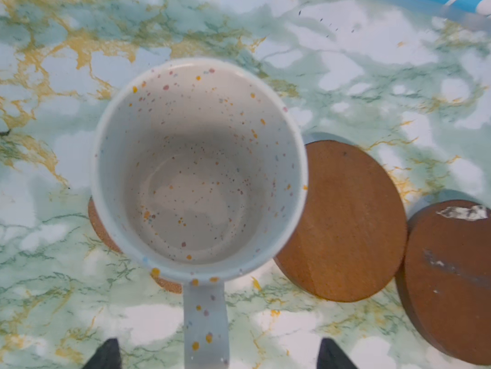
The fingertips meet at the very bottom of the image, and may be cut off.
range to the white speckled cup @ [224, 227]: 0.213 meters
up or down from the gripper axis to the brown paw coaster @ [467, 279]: down
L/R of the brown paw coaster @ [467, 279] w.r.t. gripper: right
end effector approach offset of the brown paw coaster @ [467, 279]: 0.106 meters
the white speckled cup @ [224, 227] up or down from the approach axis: down
